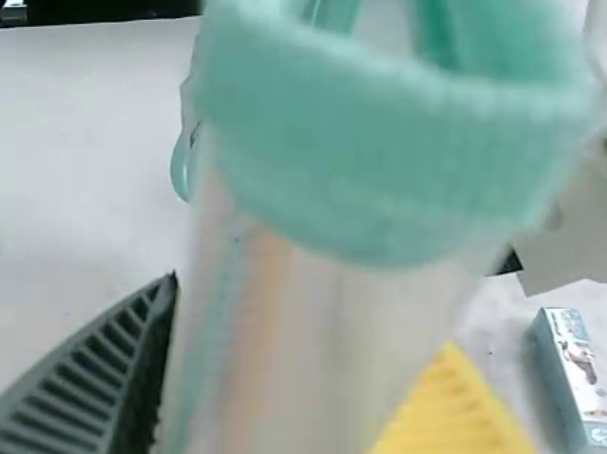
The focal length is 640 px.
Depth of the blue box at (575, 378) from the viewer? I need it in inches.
About 9.5 in.
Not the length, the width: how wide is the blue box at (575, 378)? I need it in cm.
About 2.2 cm, judging by the image.
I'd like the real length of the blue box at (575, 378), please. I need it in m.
My estimate is 0.057 m.
